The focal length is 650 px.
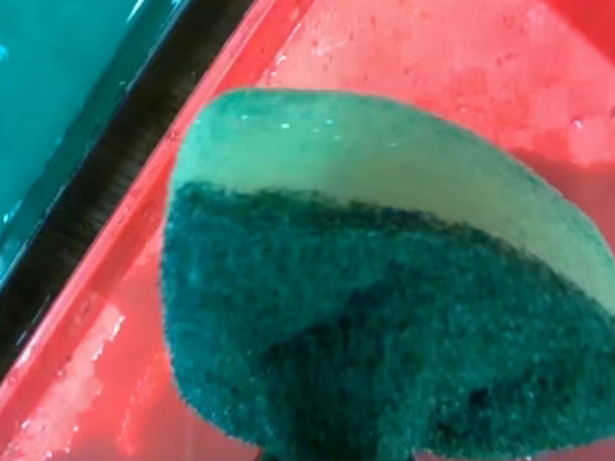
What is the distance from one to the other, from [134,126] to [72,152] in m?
0.017

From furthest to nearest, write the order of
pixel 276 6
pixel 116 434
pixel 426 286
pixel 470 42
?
1. pixel 116 434
2. pixel 470 42
3. pixel 276 6
4. pixel 426 286

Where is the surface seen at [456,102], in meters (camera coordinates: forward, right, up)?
(0.186, 0.043, 0.037)

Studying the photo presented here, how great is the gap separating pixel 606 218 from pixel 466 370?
154 millimetres

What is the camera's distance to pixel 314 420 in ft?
0.235

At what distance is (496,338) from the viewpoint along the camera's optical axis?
72mm

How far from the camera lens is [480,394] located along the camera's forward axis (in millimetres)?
79

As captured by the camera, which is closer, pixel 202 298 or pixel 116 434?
pixel 202 298

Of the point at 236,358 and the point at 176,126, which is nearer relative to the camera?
the point at 236,358

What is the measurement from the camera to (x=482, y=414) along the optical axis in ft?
0.268

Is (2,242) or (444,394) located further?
(2,242)

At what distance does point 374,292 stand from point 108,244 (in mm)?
121

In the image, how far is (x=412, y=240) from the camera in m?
0.063

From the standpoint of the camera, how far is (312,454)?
72mm

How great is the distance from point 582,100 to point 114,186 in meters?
0.139

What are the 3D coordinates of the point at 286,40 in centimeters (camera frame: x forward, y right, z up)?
(17.4, -0.5, 5.1)

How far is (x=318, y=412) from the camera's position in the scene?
0.235 ft

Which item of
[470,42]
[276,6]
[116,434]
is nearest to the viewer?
[276,6]

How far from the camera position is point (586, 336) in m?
0.072

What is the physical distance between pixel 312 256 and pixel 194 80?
0.403ft

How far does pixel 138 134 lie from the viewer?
7.05 inches

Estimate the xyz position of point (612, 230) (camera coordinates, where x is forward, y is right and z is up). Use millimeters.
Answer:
(208, 100, 0)
